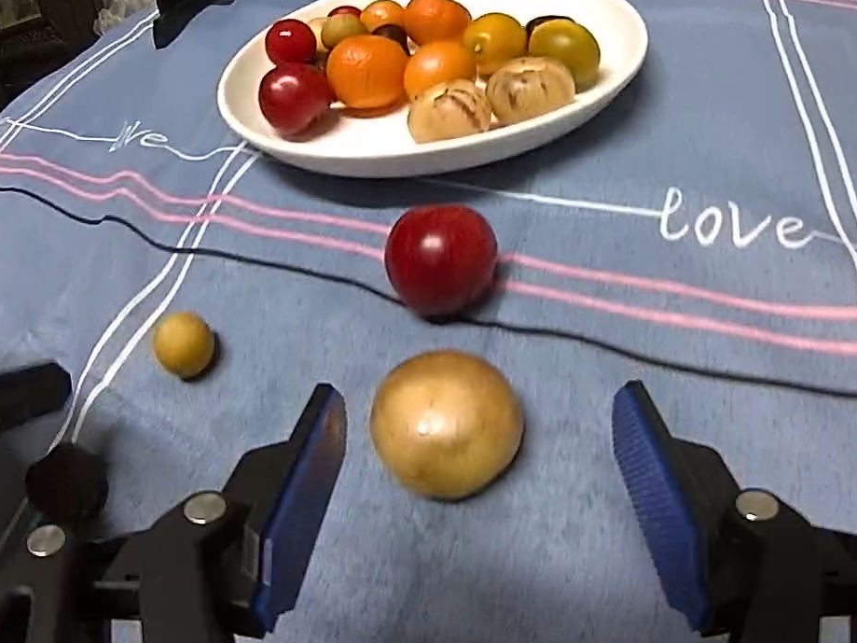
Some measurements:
the tan round fruit seen at <445, 413> real width: 4.3 cm
the tan round fruit seen at <445, 413> depth (from camera): 15.5 cm
the small yellow fruit seen at <181, 338> depth estimate: 19.6 cm
